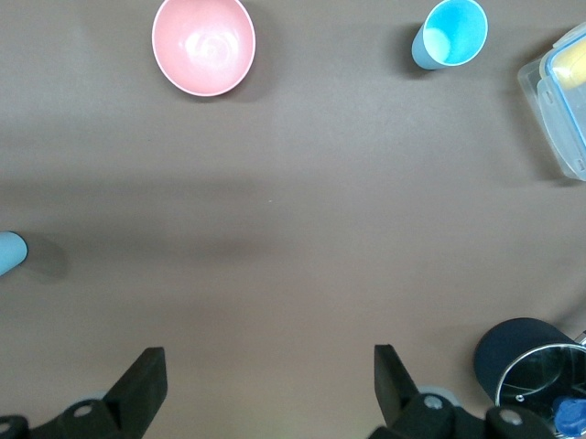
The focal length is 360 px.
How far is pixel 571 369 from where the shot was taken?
57.2cm

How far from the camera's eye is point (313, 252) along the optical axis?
572 millimetres

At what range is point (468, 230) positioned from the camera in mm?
557

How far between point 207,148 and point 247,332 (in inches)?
12.40

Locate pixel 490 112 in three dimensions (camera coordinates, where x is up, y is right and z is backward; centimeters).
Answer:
(16.0, 28.6, -51.5)

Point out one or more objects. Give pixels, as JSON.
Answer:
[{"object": "dark round pot", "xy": [526, 361]}]

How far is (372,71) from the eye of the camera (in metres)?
0.506

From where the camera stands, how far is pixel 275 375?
628 millimetres

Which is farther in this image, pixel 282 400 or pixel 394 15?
pixel 282 400

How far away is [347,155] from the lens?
1.756 ft

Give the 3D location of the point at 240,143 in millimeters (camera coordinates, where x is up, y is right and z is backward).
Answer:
(118, -83, -535)

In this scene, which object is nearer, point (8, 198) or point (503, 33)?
point (503, 33)

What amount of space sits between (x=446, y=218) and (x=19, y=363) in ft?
2.577

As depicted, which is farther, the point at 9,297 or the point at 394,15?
the point at 9,297

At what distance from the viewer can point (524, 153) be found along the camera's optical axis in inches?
20.76

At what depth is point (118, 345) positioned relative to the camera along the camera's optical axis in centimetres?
62.2

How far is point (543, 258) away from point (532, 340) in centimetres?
13.2

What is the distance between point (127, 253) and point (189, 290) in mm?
117
